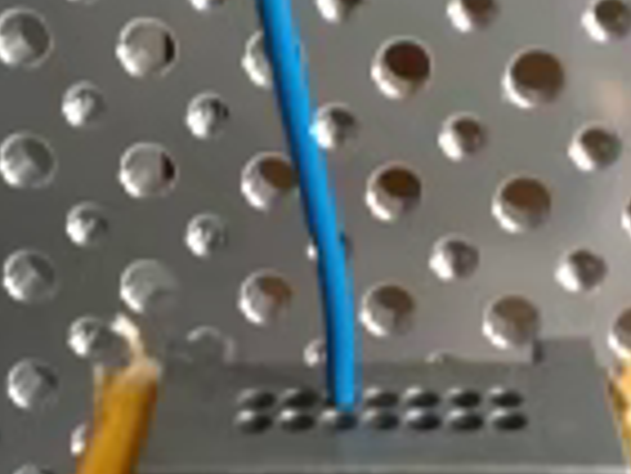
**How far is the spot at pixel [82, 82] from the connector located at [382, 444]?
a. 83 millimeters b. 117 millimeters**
b. 117 millimeters

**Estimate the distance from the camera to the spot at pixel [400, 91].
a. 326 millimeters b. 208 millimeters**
b. 208 millimeters

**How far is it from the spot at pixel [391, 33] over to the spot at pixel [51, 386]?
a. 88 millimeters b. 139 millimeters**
a. 88 millimeters

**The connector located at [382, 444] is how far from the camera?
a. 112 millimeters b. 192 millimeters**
a. 112 millimeters

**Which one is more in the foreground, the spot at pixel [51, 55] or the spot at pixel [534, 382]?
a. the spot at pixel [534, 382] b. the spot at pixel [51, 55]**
a. the spot at pixel [534, 382]

